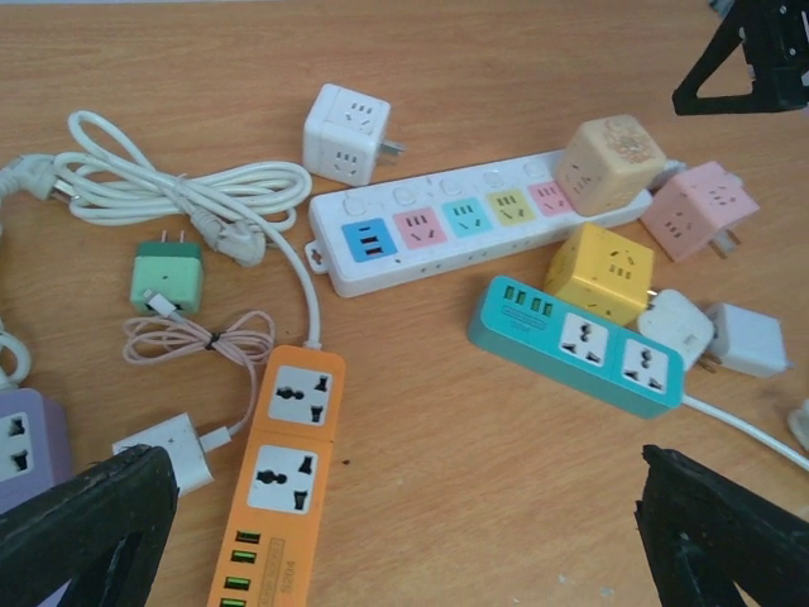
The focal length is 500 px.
[request] If the photo were cut vertically halfway between the green charger and the white power strip at (395, 233), would the white power strip at (395, 233) be on the right or left piece?
[reply] right
[request] Seen from the camera, is the motion right or left when the hand shifts sideways from where the orange power strip at (266, 562) is to where the white power strip at (395, 233) is?
[reply] right
[request] If this photo were turned upside down, which would then appear higher in it: the white power strip at (395, 233) or the orange power strip at (266, 562)?
[reply] the orange power strip
[request] Which side of the teal power strip at (521, 323) would I tap, left or right as seen in the image, to move it closer to the green charger?
[reply] right
[request] Would cropping away the left half of this picture keep the orange power strip at (266, 562) in view?
[reply] no
